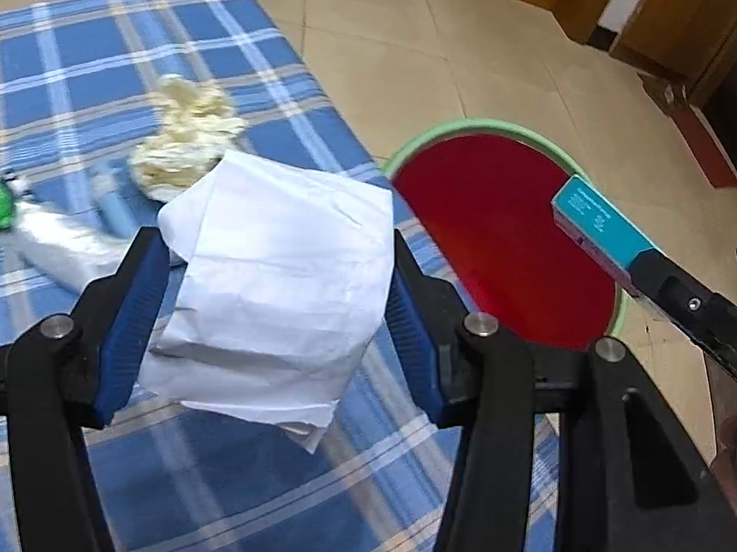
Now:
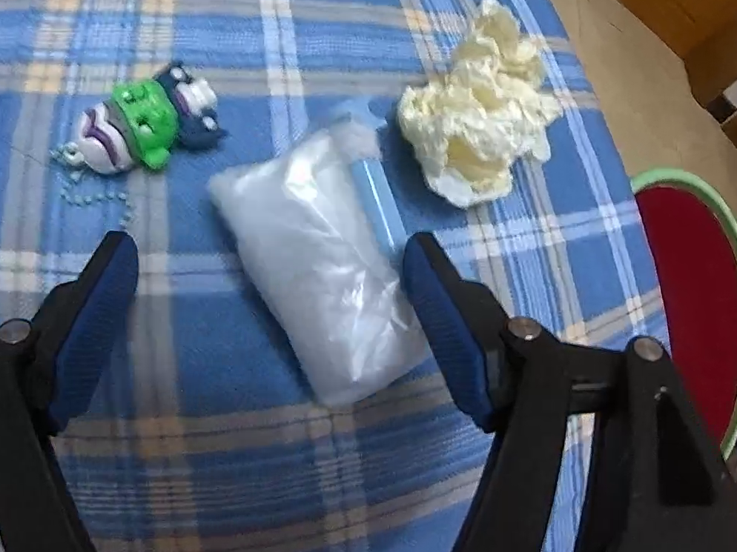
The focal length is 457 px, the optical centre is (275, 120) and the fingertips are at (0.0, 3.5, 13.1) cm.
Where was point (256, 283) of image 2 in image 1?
[55, 279]
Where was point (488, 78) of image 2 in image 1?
[171, 124]
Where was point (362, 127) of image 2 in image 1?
[103, 176]
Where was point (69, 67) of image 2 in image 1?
out of view
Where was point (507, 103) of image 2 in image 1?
[194, 133]
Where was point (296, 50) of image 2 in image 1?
[77, 143]
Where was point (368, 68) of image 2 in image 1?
[122, 140]
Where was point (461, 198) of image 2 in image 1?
[172, 198]
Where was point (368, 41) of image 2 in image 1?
[122, 123]
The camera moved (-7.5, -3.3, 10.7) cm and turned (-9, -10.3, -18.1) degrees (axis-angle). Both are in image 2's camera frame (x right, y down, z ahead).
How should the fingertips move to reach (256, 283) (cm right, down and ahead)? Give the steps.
In image 1: (55, 279)
Lens distortion: large, but it has little effect on this depth
With the camera's turn undone = (55, 279) rotated by (9, 10.3, 18.1) degrees = (129, 139)
Disparity in y = 139 − 283 = -144 px
Pixels from centre = 139 − 120 = 19 px
Depth = (focal length × move down − pixels from centre × move ahead) ÷ disparity = (457 × (-3.3) − 19 × 10.7) ÷ (-144) = (-1508.1 − 203.3) ÷ (-144) = -1711.4 ÷ (-144) = 11.9 cm
Right of the camera ≈ -0.5 cm
Down from the camera ≈ 4.5 cm
From the fingertips = (right, down, depth) − fingertips = (-0.5, 4.5, 11.9) − (0.0, 3.5, 13.1) = (-0.5, 1.0, -1.2) cm
Between the fingers? yes
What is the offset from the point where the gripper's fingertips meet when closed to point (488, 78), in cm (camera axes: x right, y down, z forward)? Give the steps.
In image 1: (171, 124)
Lens distortion: too large to triangulate
Estimated depth ≈ 14.2 cm
Right of the camera ≈ 7.2 cm
Down from the camera ≈ -1.4 cm
From the fingertips = (right, down, depth) − fingertips = (7.2, -1.4, 14.2) − (0.0, 3.5, 13.1) = (7.2, -4.9, 1.1) cm
Between the fingers? no
